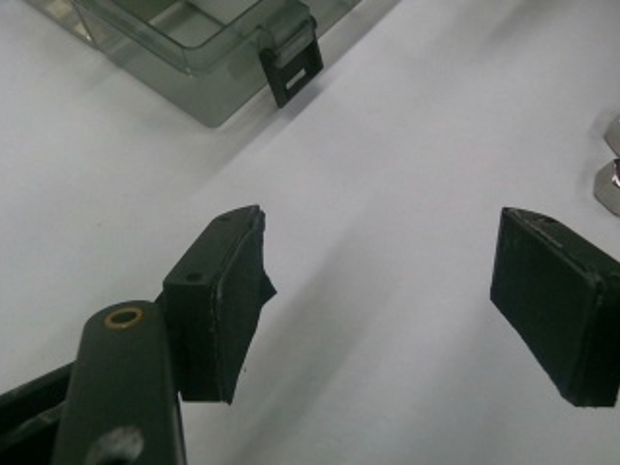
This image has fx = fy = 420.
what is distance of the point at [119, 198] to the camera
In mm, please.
Approximately 158mm.
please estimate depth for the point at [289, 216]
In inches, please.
Approximately 6.2in.
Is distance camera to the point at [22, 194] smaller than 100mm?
No.
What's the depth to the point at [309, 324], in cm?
Approximately 14.1cm.
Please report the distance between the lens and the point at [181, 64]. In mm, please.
Approximately 134mm.
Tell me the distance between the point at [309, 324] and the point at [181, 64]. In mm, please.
Approximately 93mm.
